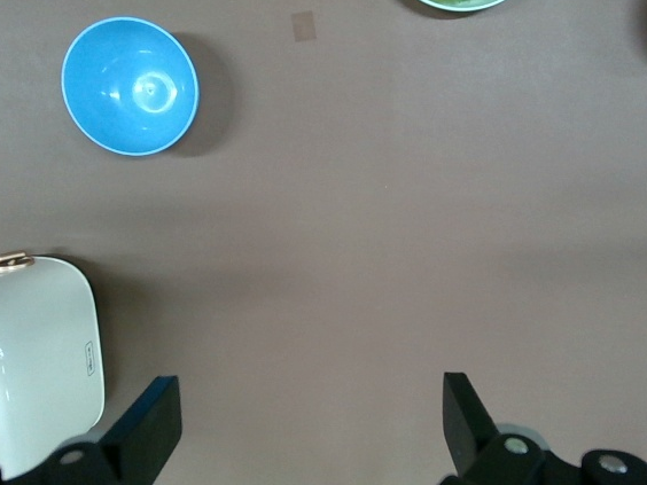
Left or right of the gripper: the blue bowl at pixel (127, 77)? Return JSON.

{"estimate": "left"}

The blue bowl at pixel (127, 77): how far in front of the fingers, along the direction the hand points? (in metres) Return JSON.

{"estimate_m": 0.336}

